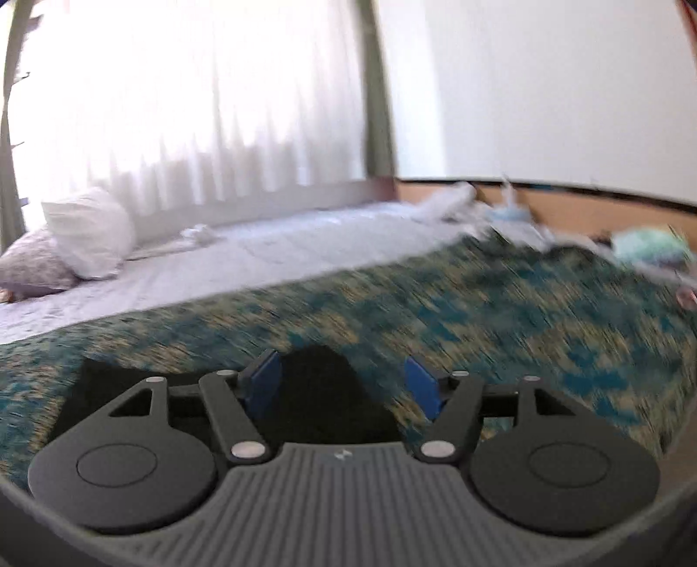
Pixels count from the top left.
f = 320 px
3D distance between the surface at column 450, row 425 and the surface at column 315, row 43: 200 centimeters
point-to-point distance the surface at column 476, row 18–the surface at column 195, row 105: 138 centimeters
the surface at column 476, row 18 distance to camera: 88 centimeters
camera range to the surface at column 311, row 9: 144 centimeters
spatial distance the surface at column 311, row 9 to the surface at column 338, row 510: 214 centimeters
